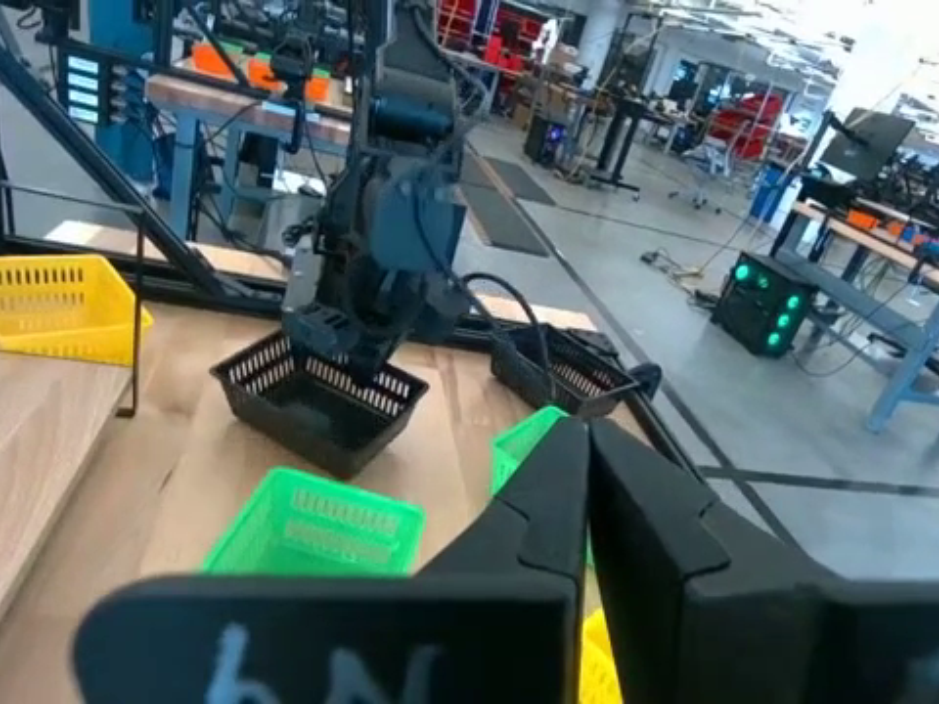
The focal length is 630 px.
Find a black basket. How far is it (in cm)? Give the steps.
Pixel: (335, 419)
Edges: (243, 350), (392, 437)
Size in the image = sqrt((392 - 243)**2 + (437 - 350)**2) = 173 px
Actual size ~ 16.4 cm
Depth = focal length * actual size / size in the image = 630 * 16.4 / 173 = 59.7 cm
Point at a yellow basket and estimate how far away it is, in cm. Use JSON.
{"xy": [53, 302], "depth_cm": 60.6}
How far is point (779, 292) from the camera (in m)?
3.541
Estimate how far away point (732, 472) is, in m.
2.310
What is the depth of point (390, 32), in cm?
50.3
